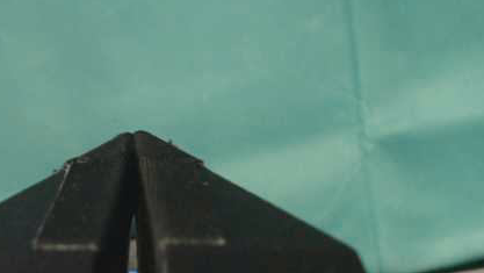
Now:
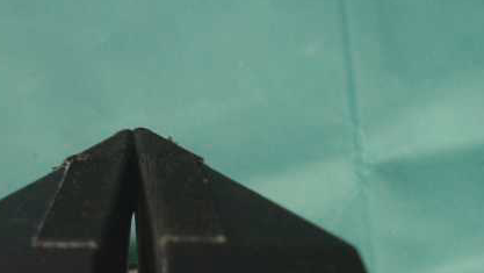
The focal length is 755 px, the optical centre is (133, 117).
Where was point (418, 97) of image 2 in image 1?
[420, 71]
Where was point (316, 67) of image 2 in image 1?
[319, 43]
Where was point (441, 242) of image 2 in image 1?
[442, 215]
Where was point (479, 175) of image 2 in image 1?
[480, 150]
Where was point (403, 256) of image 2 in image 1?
[404, 229]
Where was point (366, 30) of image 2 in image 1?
[368, 6]
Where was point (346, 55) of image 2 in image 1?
[348, 30]
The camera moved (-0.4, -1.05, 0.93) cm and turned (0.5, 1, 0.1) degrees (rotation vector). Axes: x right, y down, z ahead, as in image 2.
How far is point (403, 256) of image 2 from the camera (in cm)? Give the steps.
Same point in image 1: (404, 229)
Lens distortion: small
Without the rotation = (404, 229) rotated by (-0.5, -1, -0.1) degrees = (390, 235)
Parallax in y = 235 − 256 = -21 px
Pixels from centre = 235 − 117 = 118 px
Depth = (focal length × move down − pixels from centre × move ahead) / parallax = (755 × (-1.05) − 118 × 0.93) / (-21) = (-792.75 − 109.74) / (-21) = -902.49 / (-21) = 43.0 cm
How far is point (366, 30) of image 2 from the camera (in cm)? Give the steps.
Same point in image 1: (368, 6)
Lens distortion: small
Without the rotation = (368, 6) rotated by (-0.5, -1, -0.1) degrees = (353, 13)
Parallax in y = 13 − 30 = -17 px
Pixels from centre = 13 − 117 = -104 px
Depth = (focal length × move down − pixels from centre × move ahead) / parallax = (755 × (-1.05) − (-104) × 0.93) / (-17) = (-792.75 − (-96.72)) / (-17) = -696.03 / (-17) = 40.9 cm
